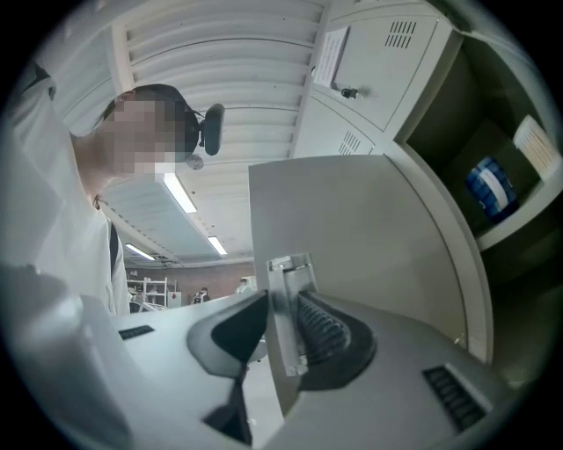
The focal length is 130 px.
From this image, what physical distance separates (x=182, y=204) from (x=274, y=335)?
7.091 ft

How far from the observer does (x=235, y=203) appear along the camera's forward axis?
2472mm

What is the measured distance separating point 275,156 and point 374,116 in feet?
5.893

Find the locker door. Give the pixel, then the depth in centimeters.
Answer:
(370, 229), 13.0 centimeters

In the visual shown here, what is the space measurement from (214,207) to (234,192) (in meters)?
0.606

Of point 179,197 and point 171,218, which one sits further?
point 171,218

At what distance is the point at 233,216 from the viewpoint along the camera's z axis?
110.25 inches

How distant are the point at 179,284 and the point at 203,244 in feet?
6.177

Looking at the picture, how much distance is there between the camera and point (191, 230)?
290.6 centimetres

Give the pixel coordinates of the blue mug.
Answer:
(490, 190)

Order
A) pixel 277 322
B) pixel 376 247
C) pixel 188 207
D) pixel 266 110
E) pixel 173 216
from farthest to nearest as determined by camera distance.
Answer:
pixel 173 216 → pixel 188 207 → pixel 266 110 → pixel 376 247 → pixel 277 322

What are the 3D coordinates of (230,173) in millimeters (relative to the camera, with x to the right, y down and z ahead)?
(-796, -780, 1883)

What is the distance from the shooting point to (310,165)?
0.496 feet

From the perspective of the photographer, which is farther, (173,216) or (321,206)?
(173,216)

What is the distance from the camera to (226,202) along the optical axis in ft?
7.872

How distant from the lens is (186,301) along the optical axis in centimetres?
335.4

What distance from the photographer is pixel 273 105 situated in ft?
3.893

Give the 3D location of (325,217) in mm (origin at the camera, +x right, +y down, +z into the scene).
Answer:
(43, -7, 129)

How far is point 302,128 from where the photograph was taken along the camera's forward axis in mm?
543
